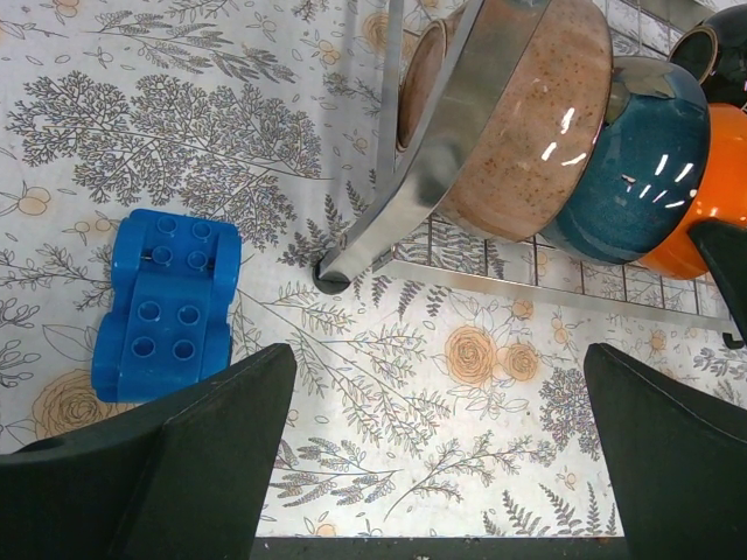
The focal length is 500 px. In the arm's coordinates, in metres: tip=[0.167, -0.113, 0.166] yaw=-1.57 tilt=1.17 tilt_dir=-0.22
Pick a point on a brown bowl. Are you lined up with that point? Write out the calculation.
Brown bowl: pixel (524, 166)
Going straight down, the gripper lands at: (317, 377)
Gap right in the image ≈ 0.051 m
Gap up in the image ≈ 0.083 m
Image right, in the arm's axes = (cos(yaw), sin(yaw)) = (cos(-1.57), sin(-1.57)) = (0.001, -1.000)
Image up, in the arm's axes = (-sin(yaw), cos(yaw)) = (1.000, 0.001)
Move = gap right × image right + gap up × image up = 0.051 × (0.001, -1.000) + 0.083 × (1.000, 0.001) = (0.083, -0.051) m
New position = tip + move = (0.167, -0.113) + (0.083, -0.051) = (0.250, -0.164) m
Length of the move = √(0.083² + (-0.051)²) = 0.097 m
Lined up (within 0.02 m)? 0.097 ≥ 0.02, so no
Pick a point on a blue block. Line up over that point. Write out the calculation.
Blue block: pixel (163, 338)
Going straight down, the gripper lands at: (317, 377)
Gap right in the image ≈ -0.079 m
Gap up in the image ≈ 0.012 m
Image right, in the arm's axes = (cos(yaw), sin(yaw)) = (cos(-1.57), sin(-1.57)) = (0.001, -1.000)
Image up, in the arm's axes = (-sin(yaw), cos(yaw)) = (1.000, 0.001)
Move = gap right × image right + gap up × image up = -0.079 × (0.001, -1.000) + 0.012 × (1.000, 0.001) = (0.012, 0.079) m
New position = tip + move = (0.167, -0.113) + (0.012, 0.079) = (0.179, -0.034) m
Length of the move = √(0.012² + 0.079²) = 0.080 m
Already lined up (within 0.02 m)? 0.080 ≥ 0.02, so no
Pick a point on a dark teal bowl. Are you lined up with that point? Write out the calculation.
Dark teal bowl: pixel (627, 204)
Going straight down, the gripper lands at: (317, 377)
Gap right in the image ≈ 0.122 m
Gap up in the image ≈ 0.084 m
Image right, in the arm's axes = (cos(yaw), sin(yaw)) = (cos(-1.57), sin(-1.57)) = (0.001, -1.000)
Image up, in the arm's axes = (-sin(yaw), cos(yaw)) = (1.000, 0.001)
Move = gap right × image right + gap up × image up = 0.122 × (0.001, -1.000) + 0.084 × (1.000, 0.001) = (0.084, -0.122) m
New position = tip + move = (0.167, -0.113) + (0.084, -0.122) = (0.251, -0.235) m
Length of the move = √(0.084² + (-0.122)²) = 0.148 m
Lined up (within 0.02 m)? 0.148 ≥ 0.02, so no
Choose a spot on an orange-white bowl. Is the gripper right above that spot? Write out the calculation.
Orange-white bowl: pixel (726, 197)
Going straight down, the gripper lands at: (317, 377)
Gap right in the image ≈ 0.192 m
Gap up in the image ≈ 0.099 m
Image right, in the arm's axes = (cos(yaw), sin(yaw)) = (cos(-1.57), sin(-1.57)) = (0.001, -1.000)
Image up, in the arm's axes = (-sin(yaw), cos(yaw)) = (1.000, 0.001)
Move = gap right × image right + gap up × image up = 0.192 × (0.001, -1.000) + 0.099 × (1.000, 0.001) = (0.099, -0.192) m
New position = tip + move = (0.167, -0.113) + (0.099, -0.192) = (0.266, -0.305) m
Length of the move = √(0.099² + (-0.192)²) = 0.216 m
Lined up (within 0.02 m)? 0.216 ≥ 0.02, so no
